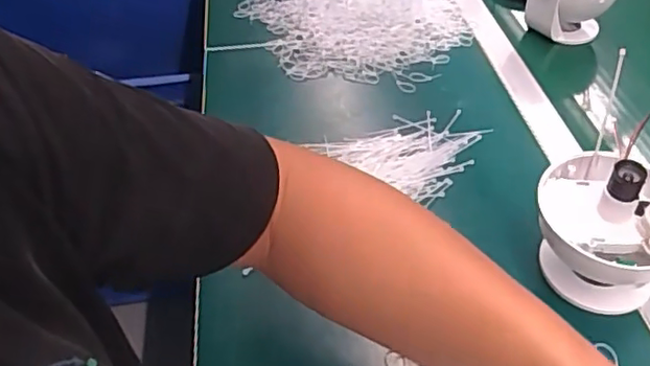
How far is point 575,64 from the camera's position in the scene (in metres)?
0.80

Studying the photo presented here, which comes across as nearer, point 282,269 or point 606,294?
point 282,269

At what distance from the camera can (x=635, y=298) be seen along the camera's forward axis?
1.626 feet

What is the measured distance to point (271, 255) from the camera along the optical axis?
0.38m

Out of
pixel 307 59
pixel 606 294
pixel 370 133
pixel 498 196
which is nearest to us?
pixel 606 294

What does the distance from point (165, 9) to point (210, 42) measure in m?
0.62

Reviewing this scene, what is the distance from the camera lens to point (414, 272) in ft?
1.13

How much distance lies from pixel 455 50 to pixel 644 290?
39.2 centimetres

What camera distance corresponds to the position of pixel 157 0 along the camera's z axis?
1355 mm

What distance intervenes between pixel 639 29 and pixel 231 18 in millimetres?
561

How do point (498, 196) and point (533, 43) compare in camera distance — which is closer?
point (498, 196)

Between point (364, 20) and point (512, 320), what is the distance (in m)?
0.57

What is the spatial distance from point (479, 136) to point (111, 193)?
46.1 centimetres

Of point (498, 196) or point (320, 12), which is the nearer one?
point (498, 196)

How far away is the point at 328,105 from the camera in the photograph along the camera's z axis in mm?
711

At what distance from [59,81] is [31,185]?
5.2 centimetres

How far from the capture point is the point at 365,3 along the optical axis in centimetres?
82.9

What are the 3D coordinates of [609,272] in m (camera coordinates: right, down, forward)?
(0.209, 0.065, 0.452)

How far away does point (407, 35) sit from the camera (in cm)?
79.1

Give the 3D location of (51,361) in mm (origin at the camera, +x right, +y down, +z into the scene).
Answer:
(-100, 65, 247)

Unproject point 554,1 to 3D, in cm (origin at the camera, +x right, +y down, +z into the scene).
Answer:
(28.9, -22.8, 75.9)

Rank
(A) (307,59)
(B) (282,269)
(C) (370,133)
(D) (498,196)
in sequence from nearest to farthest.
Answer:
(B) (282,269) < (D) (498,196) < (C) (370,133) < (A) (307,59)

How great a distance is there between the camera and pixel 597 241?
461mm
